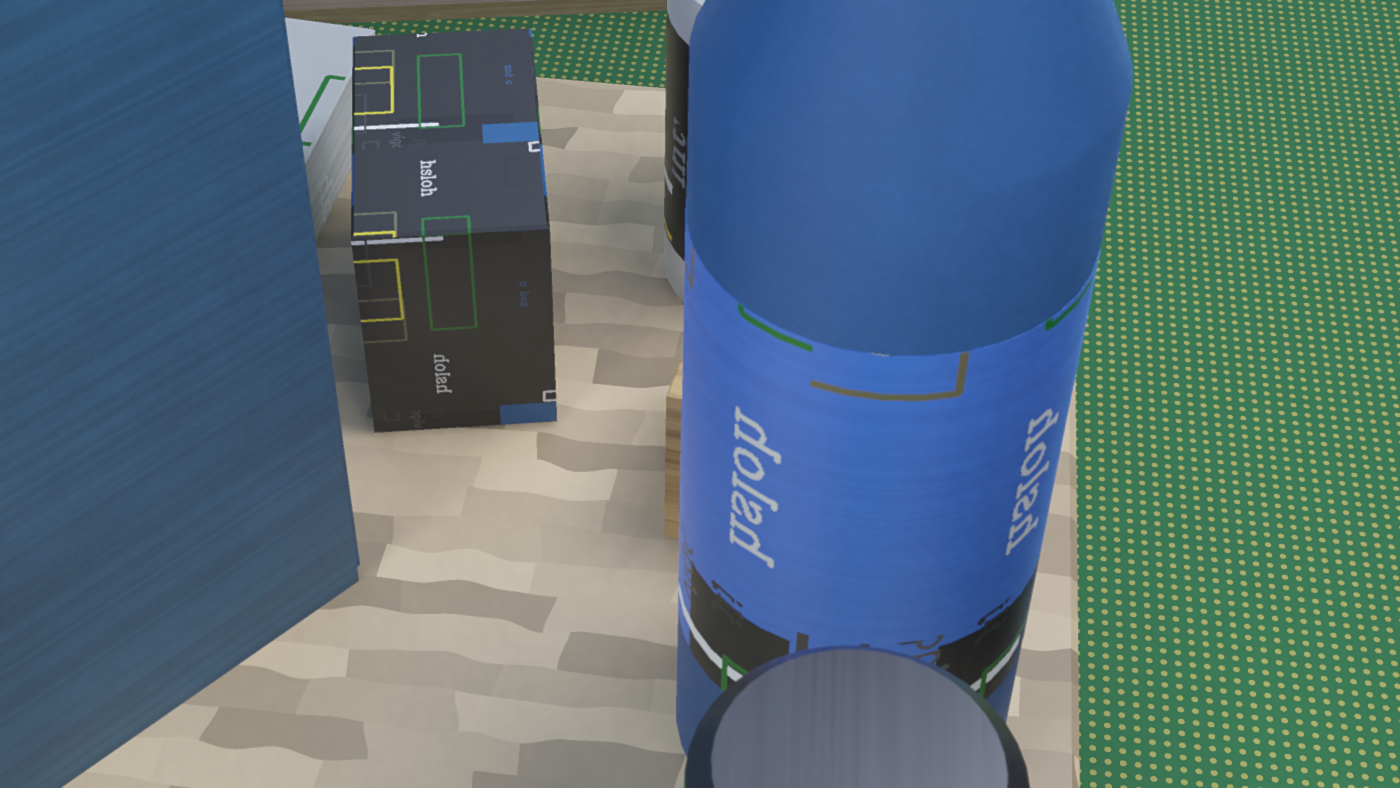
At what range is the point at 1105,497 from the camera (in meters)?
1.432

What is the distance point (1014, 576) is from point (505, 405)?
0.575 ft

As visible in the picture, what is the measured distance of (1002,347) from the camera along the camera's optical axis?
1.225 feet

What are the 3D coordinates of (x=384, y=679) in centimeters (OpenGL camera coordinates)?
(-7.4, -6.7, -50.6)

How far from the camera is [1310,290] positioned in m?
1.583

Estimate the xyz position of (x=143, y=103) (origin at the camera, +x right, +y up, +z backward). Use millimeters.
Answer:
(-102, 53, -397)

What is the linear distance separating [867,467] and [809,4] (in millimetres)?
90

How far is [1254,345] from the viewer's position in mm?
1540

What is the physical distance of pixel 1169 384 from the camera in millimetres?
1510

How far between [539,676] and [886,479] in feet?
0.478

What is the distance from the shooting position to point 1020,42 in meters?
0.339

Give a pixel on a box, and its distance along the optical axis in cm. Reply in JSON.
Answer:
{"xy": [451, 230], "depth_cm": 51.8}

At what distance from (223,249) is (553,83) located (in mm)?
254

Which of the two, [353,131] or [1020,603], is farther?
[353,131]

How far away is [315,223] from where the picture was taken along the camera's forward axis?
2.010ft

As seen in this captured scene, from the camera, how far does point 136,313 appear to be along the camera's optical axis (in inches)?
16.67

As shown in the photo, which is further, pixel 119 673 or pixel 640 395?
pixel 640 395
